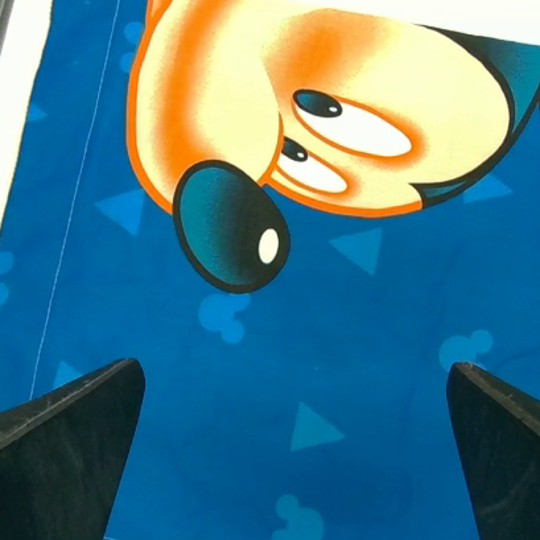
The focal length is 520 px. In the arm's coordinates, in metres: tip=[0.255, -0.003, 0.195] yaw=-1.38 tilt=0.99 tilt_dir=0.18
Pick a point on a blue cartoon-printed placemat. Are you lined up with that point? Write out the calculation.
Blue cartoon-printed placemat: at (295, 489)
Where the gripper would land if it went straight down: (302, 367)
Gap right in the image ≈ -0.004 m
Gap up in the image ≈ -0.075 m
Image right, in the arm's axes = (cos(yaw), sin(yaw)) = (cos(-1.38), sin(-1.38)) = (0.190, -0.982)
Image up, in the arm's axes = (-sin(yaw), cos(yaw)) = (0.982, 0.190)
Move = gap right · image right + gap up · image up = -0.004 · (0.190, -0.982) + (-0.075) · (0.982, 0.190) = (-0.074, -0.010) m
Target = tip + move = (0.255, -0.003) + (-0.074, -0.010) = (0.181, -0.013) m
Length of the move = √((-0.074)² + (-0.010)²) = 0.075 m
Lined up (within 0.02 m)? 0.075 ≥ 0.02, so no
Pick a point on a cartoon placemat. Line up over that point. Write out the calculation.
Cartoon placemat: at (303, 207)
Where the gripper would land if it went straight down: (302, 367)
Gap right in the image ≈ 0.000 m
Gap up in the image ≈ 0.103 m
Image right, in the arm's axes = (cos(yaw), sin(yaw)) = (cos(-1.38), sin(-1.38)) = (0.190, -0.982)
Image up, in the arm's axes = (-sin(yaw), cos(yaw)) = (0.982, 0.190)
Move = gap right · image right + gap up · image up = 0.000 · (0.190, -0.982) + 0.103 · (0.982, 0.190) = (0.101, 0.020) m
Target = tip + move = (0.255, -0.003) + (0.101, 0.020) = (0.356, 0.017) m
Length of the move = √(0.101² + 0.020²) = 0.103 m
Lined up already (within 0.02 m)? 0.103 ≥ 0.02, so no
